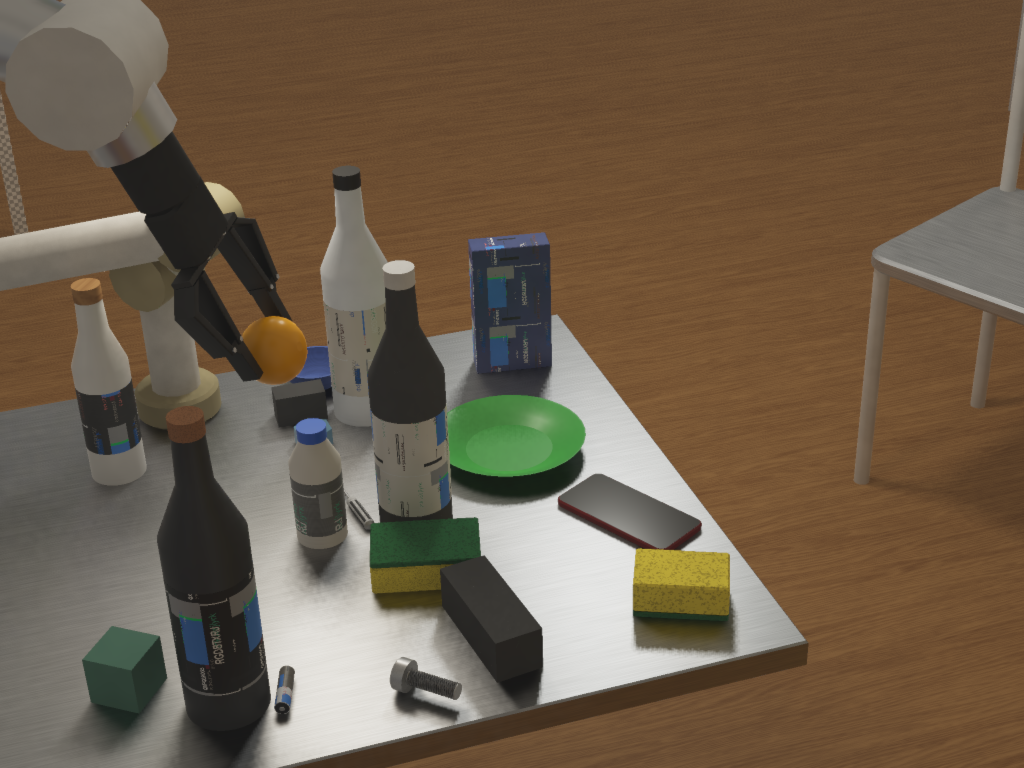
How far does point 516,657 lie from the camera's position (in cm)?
142.7

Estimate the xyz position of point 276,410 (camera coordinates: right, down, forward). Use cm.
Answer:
(-27.1, 3.1, 181.9)

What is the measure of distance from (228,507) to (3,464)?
22.63 inches

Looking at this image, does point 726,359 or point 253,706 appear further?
point 726,359

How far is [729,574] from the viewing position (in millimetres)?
1499

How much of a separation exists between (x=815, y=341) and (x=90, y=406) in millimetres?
2009

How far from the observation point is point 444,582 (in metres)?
1.504

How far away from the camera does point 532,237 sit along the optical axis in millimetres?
1867

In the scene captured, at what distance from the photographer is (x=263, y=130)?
4541 mm

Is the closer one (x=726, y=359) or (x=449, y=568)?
(x=449, y=568)

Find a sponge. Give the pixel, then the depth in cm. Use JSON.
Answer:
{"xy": [681, 584], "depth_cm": 148.5}

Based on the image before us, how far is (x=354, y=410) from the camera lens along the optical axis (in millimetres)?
1813

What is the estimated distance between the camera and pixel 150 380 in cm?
185.9

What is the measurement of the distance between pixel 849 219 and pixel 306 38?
2.184m

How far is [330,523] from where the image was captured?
63.20 inches

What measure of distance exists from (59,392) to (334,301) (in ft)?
5.537

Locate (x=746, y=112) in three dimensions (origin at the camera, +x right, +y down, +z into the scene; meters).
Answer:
(0.677, -0.784, 4.559)

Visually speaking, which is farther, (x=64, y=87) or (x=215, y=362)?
(x=215, y=362)

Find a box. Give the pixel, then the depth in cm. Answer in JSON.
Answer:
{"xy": [510, 302], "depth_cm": 188.0}
